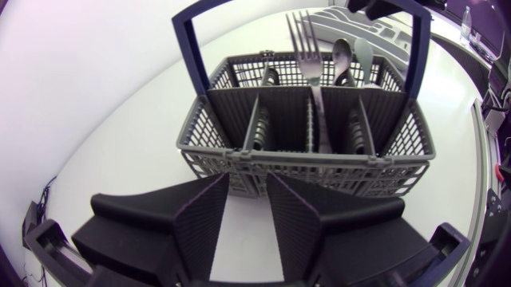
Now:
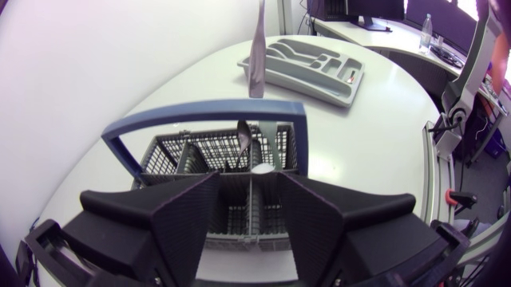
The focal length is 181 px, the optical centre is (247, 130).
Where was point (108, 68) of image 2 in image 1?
[154, 19]
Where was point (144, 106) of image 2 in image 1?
hidden
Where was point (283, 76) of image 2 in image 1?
[346, 32]
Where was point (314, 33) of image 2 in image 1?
hidden
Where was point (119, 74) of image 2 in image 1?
[165, 26]
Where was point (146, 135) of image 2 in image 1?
hidden
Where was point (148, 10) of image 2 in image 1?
out of view
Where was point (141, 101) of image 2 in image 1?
hidden
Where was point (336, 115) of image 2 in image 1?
hidden
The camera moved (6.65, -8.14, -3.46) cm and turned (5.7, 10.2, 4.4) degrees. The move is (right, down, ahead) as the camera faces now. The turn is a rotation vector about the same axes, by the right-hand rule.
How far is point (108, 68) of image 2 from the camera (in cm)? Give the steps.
Match in image 1: (154, 19)
Lens distortion: too large to triangulate
Estimated depth ≈ 45.9 cm
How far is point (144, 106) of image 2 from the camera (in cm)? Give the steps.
Match in image 1: hidden, so can't triangulate
Estimated depth ≈ 56.6 cm
